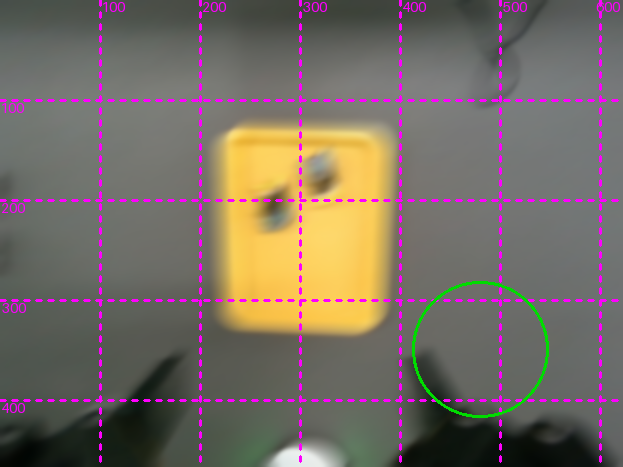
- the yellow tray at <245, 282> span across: 10.5 inches
